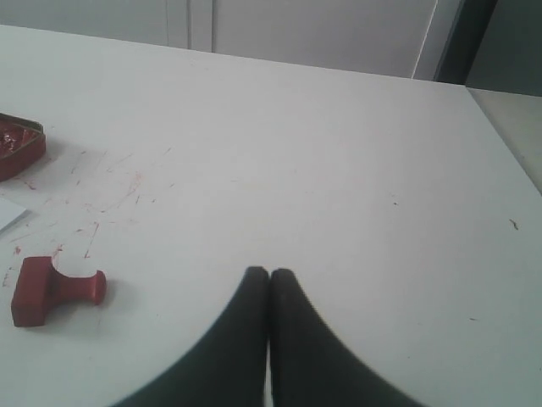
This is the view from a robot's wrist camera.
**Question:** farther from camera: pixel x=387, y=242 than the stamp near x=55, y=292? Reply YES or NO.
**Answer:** YES

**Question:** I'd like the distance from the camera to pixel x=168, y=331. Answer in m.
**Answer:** 0.286 metres

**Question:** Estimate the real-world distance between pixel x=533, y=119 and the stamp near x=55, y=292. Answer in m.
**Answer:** 0.610 metres

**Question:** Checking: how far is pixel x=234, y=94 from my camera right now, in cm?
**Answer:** 58.5 centimetres

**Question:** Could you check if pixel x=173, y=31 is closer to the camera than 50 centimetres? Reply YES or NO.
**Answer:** NO

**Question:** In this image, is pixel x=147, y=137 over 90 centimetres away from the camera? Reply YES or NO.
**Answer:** NO

